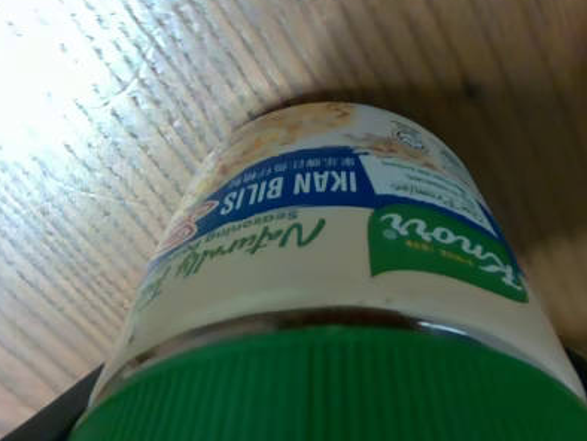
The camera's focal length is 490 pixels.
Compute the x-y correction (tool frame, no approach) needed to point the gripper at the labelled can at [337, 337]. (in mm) 2 mm right / 35 mm up.
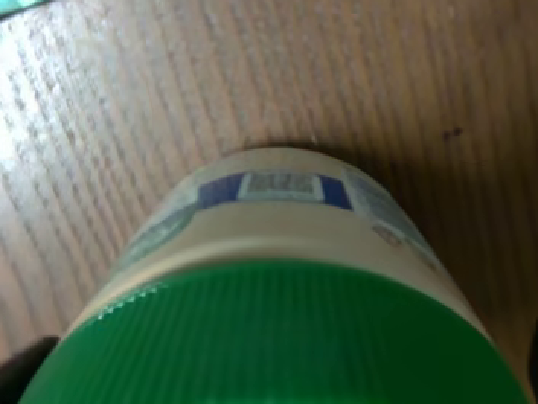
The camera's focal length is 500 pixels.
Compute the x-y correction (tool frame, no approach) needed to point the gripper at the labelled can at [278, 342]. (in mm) 1 mm left / 32 mm up.
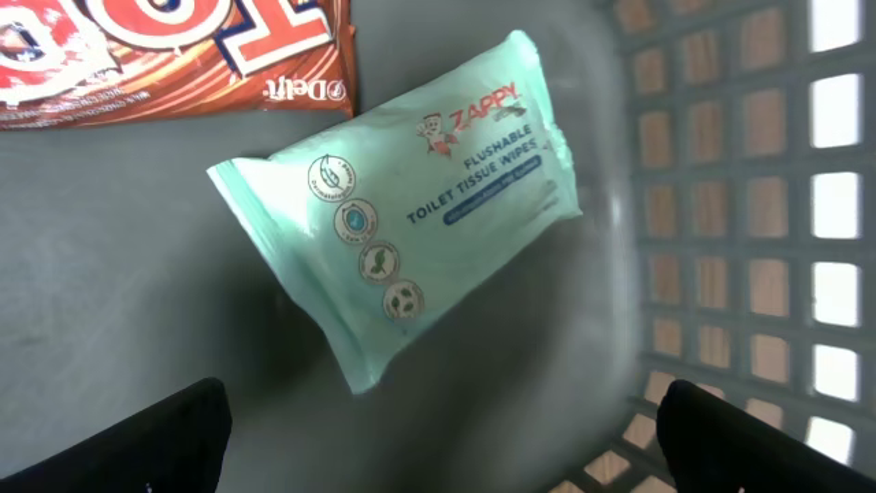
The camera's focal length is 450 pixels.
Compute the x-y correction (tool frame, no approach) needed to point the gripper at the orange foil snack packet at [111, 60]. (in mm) 80 mm left / 66 mm up.
